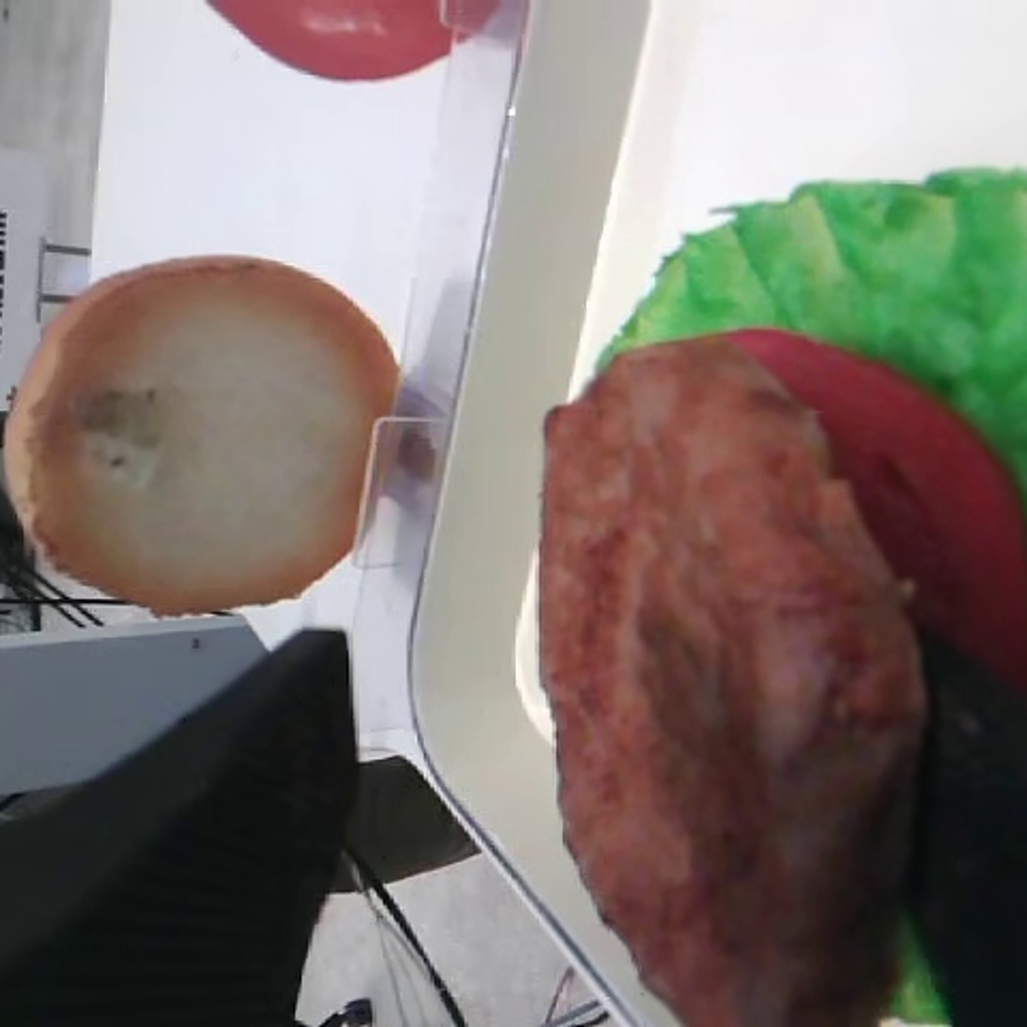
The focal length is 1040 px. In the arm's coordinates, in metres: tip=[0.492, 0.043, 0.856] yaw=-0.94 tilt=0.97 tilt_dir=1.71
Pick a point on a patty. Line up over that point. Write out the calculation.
Patty: at (730, 685)
Spot straight below the gripper: (612, 694)
Gap right in the picture ~ 0.022 m
Gap up in the picture ~ 0.004 m
Picture right, in the arm's axes = (cos(yaw), sin(yaw)) = (cos(-0.94), sin(-0.94)) = (0.590, -0.808)
Picture up, in the arm's axes = (-sin(yaw), cos(yaw)) = (0.808, 0.590)
Move = gap right * picture right + gap up * picture up = 0.022 * (0.590, -0.808) + 0.004 * (0.808, 0.590) = (0.016, -0.015) m
Target = tip + move = (0.492, 0.043) + (0.016, -0.015) = (0.508, 0.028) m
Length of the move = sqrt(0.016**2 + (-0.015)**2) = 0.022 m
Lined up to begin with (within 0.02 m)? 0.022 >= 0.02, so no
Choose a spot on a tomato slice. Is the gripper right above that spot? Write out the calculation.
Tomato slice: at (953, 535)
Spot straight below the gripper: (612, 694)
Gap right in the picture ~ 0.025 m
Gap up in the picture ~ 0.019 m
Picture right, in the arm's axes = (cos(yaw), sin(yaw)) = (cos(-0.94), sin(-0.94)) = (0.590, -0.808)
Picture up, in the arm's axes = (-sin(yaw), cos(yaw)) = (0.808, 0.590)
Move = gap right * picture right + gap up * picture up = 0.025 * (0.590, -0.808) + 0.019 * (0.808, 0.590) = (0.030, -0.009) m
Target = tip + move = (0.492, 0.043) + (0.030, -0.009) = (0.522, 0.034) m
Length of the move = sqrt(0.030**2 + (-0.009)**2) = 0.031 m
Lined up (within 0.02 m)? 0.031 >= 0.02, so no
